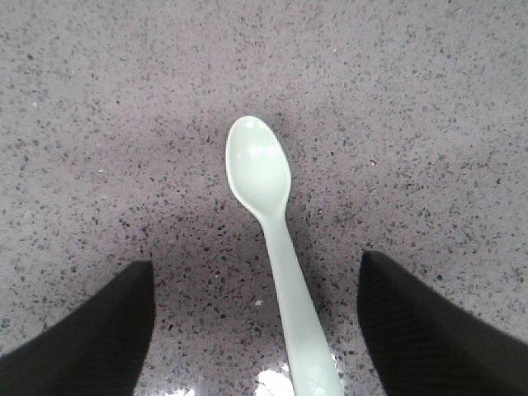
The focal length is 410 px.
Q: Would a move to the left bring the gripper in line with the spoon seen at (276, 247)? Return JSON.
A: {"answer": false}
Q: Along the direction of approach, how far does the spoon seen at (276, 247) lie ahead of the tips? In mm, please. Return JSON.
A: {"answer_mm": 90}
